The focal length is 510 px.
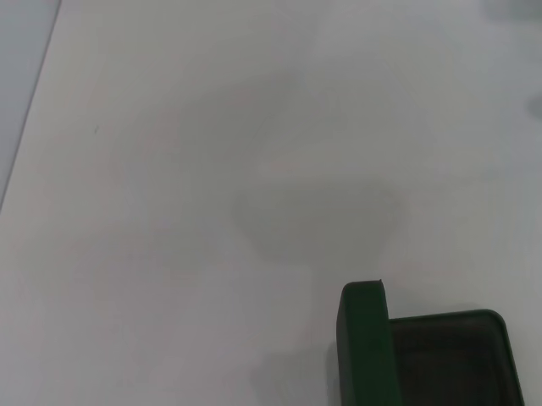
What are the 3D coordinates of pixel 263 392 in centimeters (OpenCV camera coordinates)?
(-0.1, 10.3, 28.7)

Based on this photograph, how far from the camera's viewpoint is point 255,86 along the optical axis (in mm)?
403

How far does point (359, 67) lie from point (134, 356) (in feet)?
0.828

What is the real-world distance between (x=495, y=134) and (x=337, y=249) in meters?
0.120

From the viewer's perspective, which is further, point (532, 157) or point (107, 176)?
point (107, 176)

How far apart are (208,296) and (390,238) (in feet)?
0.389

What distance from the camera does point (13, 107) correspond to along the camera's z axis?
0.465 meters

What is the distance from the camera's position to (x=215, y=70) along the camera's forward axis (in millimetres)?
426

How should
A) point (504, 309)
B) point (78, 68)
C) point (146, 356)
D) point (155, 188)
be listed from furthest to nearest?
point (78, 68) → point (155, 188) → point (146, 356) → point (504, 309)

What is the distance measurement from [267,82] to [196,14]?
0.399 ft

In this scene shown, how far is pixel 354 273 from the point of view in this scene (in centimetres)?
30.4

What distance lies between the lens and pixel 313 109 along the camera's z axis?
1.225 ft

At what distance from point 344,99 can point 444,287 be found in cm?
15.3

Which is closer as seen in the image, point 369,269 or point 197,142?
point 369,269

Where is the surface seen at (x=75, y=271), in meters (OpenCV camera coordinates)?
(-0.136, 0.047, 0.373)

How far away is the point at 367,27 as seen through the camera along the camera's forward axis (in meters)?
0.394

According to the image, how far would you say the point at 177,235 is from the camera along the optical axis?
35.9 cm

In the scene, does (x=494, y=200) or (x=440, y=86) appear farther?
(x=440, y=86)

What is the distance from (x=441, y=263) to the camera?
0.953ft

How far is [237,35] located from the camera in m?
0.439

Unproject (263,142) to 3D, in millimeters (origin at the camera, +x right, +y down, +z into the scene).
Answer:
(-1, -46, 374)

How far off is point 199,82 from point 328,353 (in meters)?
0.247

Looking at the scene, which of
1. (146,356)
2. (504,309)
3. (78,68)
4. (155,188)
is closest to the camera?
(504,309)
